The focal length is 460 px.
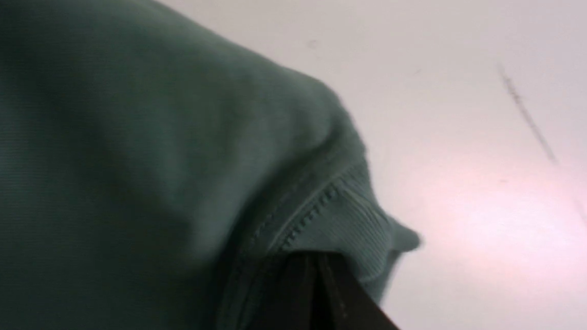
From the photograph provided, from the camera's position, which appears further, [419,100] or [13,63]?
[419,100]

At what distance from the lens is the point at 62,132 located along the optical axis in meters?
0.123

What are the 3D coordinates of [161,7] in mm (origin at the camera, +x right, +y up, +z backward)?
(-38, 45, -134)

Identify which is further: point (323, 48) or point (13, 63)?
point (323, 48)

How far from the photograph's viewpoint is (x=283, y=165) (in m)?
0.130

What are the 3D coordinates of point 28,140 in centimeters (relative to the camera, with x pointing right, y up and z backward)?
(-6.8, 0.6, -12.1)

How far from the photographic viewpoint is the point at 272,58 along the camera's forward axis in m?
0.144

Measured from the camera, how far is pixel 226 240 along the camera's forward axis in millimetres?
128

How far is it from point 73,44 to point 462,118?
121mm

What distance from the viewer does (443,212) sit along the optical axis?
15.8 cm

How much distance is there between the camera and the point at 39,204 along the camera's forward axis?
122 millimetres

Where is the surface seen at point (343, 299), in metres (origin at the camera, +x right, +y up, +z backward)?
(0.010, -0.026, -0.090)

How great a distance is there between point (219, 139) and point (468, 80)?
0.090 m

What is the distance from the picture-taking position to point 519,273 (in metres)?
0.164

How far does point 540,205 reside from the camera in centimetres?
16.6

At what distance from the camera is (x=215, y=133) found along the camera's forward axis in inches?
5.04

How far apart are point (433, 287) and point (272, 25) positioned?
101mm

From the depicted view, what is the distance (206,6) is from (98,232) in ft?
0.235

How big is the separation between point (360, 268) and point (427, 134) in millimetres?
56
